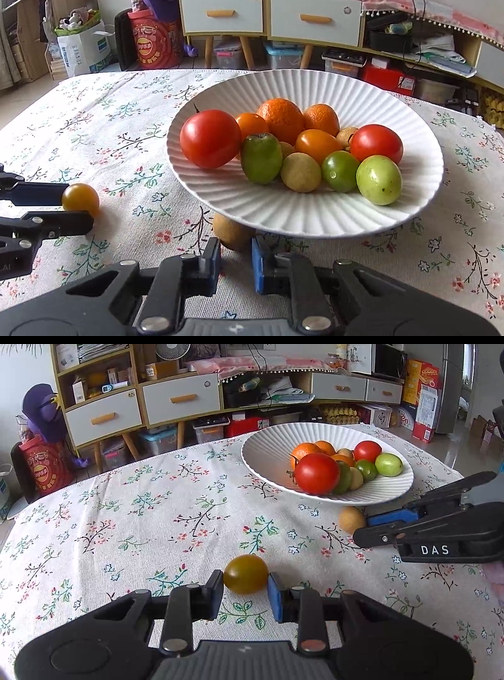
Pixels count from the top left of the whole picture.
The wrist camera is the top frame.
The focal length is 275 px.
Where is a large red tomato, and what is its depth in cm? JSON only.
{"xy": [210, 139], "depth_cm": 15.8}
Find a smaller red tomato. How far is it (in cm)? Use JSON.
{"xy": [377, 144], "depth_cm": 16.0}
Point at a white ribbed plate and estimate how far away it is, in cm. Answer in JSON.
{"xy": [311, 221], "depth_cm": 13.7}
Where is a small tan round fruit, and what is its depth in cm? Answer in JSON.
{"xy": [234, 232], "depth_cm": 15.0}
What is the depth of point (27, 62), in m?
1.544
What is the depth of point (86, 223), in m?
0.167
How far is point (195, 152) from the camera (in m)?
0.162
